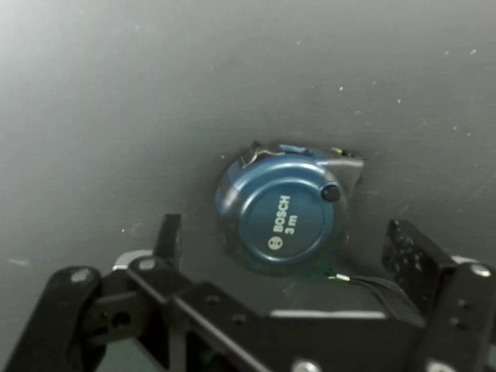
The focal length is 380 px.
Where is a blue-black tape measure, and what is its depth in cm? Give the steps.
Position in the image: (286, 185)
Edge pixels: (217, 188), (345, 223)
Apparent size = √((345 − 217)² + (223 − 188)²) = 133 px
Physical size ≈ 6.1 cm
Distance from the camera = focal length × physical size / apparent size = 380 × 6.1 / 133 = 17.4 cm
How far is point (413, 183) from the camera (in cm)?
20.0
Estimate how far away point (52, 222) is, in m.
0.21
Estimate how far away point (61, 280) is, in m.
0.10
